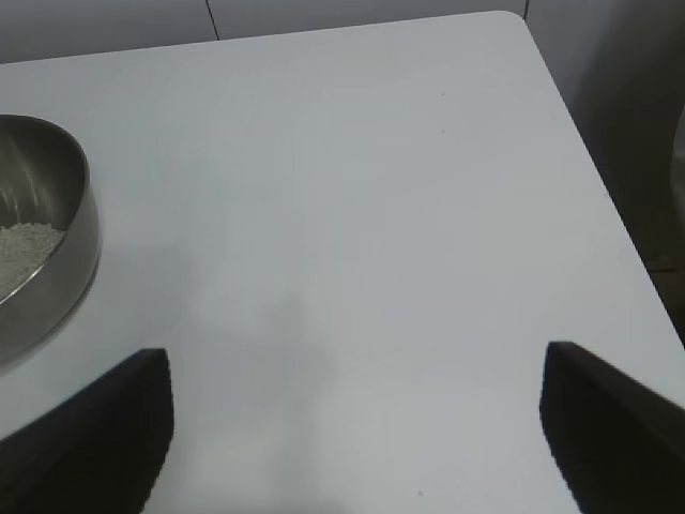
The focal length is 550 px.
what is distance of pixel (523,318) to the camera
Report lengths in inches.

15.1 inches

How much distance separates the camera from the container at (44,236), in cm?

44.5 centimeters

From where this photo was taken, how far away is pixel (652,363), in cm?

35.8 centimeters

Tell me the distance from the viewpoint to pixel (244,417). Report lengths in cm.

35.0 centimeters

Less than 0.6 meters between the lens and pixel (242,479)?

Yes

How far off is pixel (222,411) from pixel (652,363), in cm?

27.9 centimeters

